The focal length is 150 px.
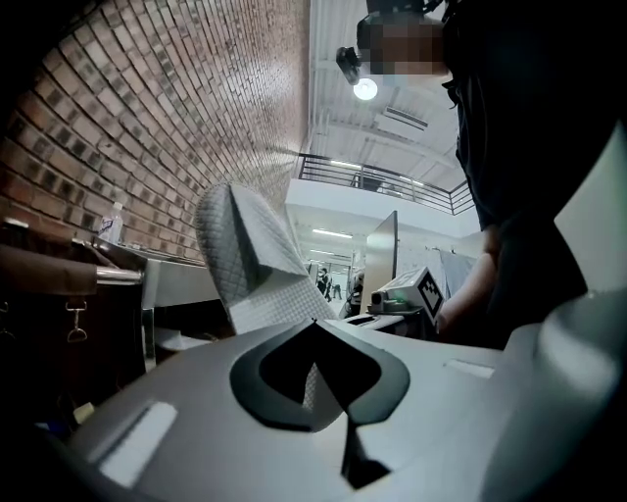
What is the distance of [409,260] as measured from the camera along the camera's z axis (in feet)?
6.574

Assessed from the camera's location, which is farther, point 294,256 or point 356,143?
point 356,143

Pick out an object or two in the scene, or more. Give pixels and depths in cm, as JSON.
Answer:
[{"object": "slipper", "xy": [245, 260], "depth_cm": 13.8}]

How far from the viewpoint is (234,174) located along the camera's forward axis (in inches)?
40.39

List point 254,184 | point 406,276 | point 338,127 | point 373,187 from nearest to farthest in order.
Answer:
point 406,276 < point 254,184 < point 373,187 < point 338,127

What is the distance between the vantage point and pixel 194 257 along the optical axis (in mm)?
765

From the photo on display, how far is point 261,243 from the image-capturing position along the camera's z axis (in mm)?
148

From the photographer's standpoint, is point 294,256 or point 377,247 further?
point 377,247

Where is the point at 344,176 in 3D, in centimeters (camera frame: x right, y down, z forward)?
(72.8, -172.6, 326.6)

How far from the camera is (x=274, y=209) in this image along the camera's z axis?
90.42 inches

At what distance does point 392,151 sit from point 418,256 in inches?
156.04

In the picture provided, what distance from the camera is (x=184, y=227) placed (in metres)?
0.653

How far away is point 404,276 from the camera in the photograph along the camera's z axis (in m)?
0.222

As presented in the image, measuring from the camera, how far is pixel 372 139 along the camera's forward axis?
3.840 m

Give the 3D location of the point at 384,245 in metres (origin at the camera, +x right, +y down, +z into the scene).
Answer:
(0.742, -0.041, 1.460)

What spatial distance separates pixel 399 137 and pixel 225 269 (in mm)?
5534

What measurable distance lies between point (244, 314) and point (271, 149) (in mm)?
2054

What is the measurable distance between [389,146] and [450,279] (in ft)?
14.128
